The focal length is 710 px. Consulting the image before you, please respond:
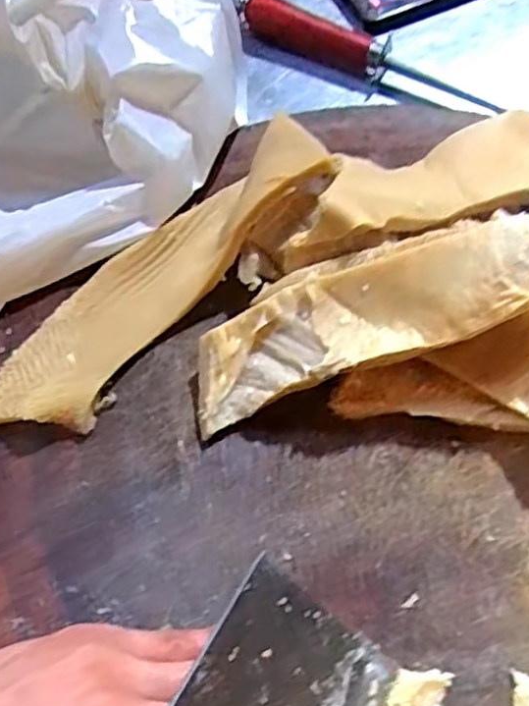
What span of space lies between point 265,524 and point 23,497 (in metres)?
0.114

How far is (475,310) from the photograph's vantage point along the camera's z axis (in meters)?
0.314

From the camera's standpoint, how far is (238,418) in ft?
1.139

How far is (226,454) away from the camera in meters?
0.348

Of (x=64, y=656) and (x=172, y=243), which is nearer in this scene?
(x=64, y=656)

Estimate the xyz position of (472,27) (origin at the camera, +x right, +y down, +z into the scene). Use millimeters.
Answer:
(171, -266, 577)

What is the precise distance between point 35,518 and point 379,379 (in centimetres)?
17.3

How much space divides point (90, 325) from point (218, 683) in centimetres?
18.4

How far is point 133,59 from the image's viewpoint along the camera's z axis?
15.20 inches

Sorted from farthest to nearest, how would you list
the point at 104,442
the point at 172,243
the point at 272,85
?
1. the point at 272,85
2. the point at 172,243
3. the point at 104,442

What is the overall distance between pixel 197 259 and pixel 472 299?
0.470ft

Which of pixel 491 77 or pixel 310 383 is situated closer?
pixel 310 383

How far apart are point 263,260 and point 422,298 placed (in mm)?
94

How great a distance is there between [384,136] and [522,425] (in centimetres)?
19.8

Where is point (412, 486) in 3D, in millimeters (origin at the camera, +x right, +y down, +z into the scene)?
(71, 63, 338)

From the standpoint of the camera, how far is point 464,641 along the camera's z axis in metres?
0.307

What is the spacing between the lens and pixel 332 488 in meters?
0.339

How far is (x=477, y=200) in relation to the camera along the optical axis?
1.231 feet

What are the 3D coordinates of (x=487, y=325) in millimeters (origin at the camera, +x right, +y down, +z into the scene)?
(99, -12, 313)

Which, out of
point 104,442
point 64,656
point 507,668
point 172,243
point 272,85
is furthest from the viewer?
point 272,85

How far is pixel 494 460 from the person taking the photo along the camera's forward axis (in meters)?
0.343

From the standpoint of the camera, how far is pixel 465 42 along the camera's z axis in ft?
1.880

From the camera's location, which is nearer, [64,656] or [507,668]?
[64,656]
